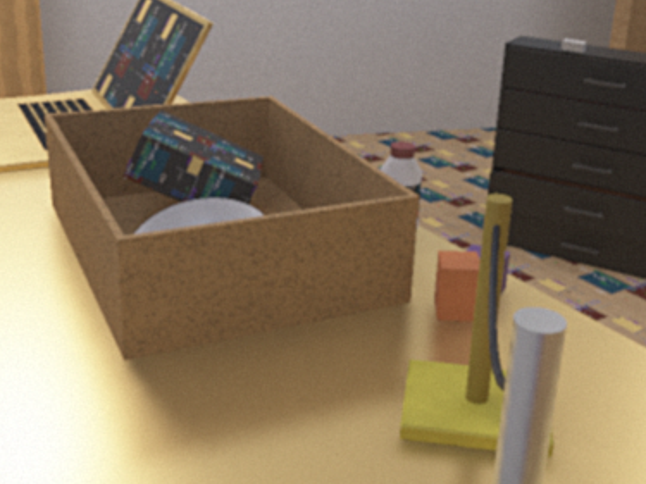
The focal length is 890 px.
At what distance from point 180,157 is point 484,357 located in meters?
0.429

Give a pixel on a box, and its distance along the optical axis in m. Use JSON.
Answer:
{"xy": [192, 162], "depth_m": 0.984}

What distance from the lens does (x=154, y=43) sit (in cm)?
143.1

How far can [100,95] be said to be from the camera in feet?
5.095

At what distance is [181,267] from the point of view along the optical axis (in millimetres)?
804

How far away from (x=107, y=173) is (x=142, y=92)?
28.8cm

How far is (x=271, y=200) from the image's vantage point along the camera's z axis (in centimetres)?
117.5

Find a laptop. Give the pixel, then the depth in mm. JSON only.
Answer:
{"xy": [123, 83], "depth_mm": 1482}

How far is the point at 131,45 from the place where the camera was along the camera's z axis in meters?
1.513

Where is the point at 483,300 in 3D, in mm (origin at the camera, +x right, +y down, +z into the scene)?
(127, 46, 706)

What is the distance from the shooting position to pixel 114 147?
1.143 metres

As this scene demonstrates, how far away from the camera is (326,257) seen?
867 mm

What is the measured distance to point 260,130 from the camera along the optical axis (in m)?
1.220

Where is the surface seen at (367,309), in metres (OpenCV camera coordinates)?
(0.046, 0.068, 0.914)

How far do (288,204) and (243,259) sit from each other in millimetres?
346

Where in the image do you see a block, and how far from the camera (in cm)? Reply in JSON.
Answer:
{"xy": [455, 285], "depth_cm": 88.6}

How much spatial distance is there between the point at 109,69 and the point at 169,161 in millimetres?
653
